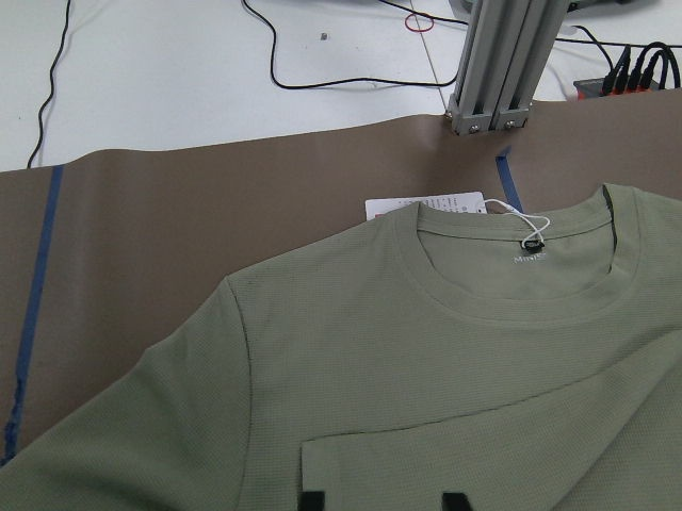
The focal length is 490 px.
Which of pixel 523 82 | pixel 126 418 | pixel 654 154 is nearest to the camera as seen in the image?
pixel 126 418

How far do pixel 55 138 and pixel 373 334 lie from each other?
504 millimetres

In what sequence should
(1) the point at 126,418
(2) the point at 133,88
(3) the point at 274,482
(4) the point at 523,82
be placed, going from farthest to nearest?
(2) the point at 133,88, (4) the point at 523,82, (1) the point at 126,418, (3) the point at 274,482

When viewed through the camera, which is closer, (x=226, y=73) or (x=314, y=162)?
(x=314, y=162)

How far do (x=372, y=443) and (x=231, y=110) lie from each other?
465mm

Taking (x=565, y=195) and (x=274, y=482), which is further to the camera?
(x=565, y=195)

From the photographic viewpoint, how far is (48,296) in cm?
39.1

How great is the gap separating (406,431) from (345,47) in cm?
54.0

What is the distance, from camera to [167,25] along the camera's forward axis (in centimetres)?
72.0

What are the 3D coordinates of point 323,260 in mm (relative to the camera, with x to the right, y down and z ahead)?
(-15, 5, 396)

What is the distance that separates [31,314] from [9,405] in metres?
0.070

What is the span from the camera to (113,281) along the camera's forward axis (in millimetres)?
396

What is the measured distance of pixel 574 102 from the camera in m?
0.472

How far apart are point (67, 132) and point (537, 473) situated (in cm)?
63.8

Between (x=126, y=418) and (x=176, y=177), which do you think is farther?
(x=176, y=177)

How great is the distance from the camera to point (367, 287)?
1.258 ft

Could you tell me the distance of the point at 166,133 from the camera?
61.7 cm

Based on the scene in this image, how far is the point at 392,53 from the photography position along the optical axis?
0.674m

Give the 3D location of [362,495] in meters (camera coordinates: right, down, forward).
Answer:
(0.013, 0.153, 0.311)

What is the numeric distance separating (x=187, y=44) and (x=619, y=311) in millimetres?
639

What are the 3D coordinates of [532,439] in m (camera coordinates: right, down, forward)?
(0.125, 0.122, 0.324)

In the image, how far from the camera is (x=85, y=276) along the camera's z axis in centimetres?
39.9

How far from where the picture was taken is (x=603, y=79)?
61.0 cm
